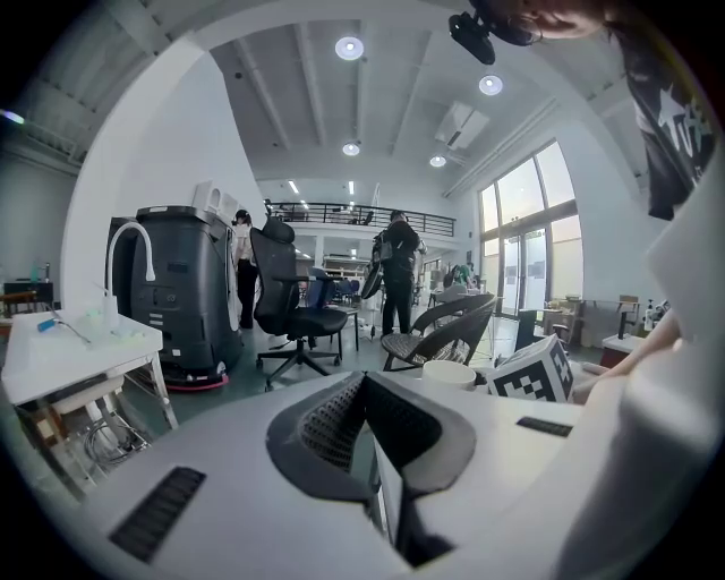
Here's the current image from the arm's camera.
Distance of the cup near (451, 374) from camera < 0.2 metres? (Y/N) -> N.
Tell me the distance between the camera and the point at (255, 213). Measure in meters. -> 2.95
The point at (283, 190) is how far from the camera in meters? -> 5.92
Compute the depth of the point at (488, 211) in camera coordinates. Measure in meters. -> 4.55
How far away does the point at (315, 274) sit from the point where this was shot in meters? -> 1.48
How far would I have to move to get from the point at (504, 322) to the cup near (451, 374) in a straight line in meters? -> 4.80
Is the point at (231, 163) nearer the camera than the point at (504, 322), or is it the reverse? -> point at (231, 163)
Range to the point at (295, 358) in meters? -> 1.07
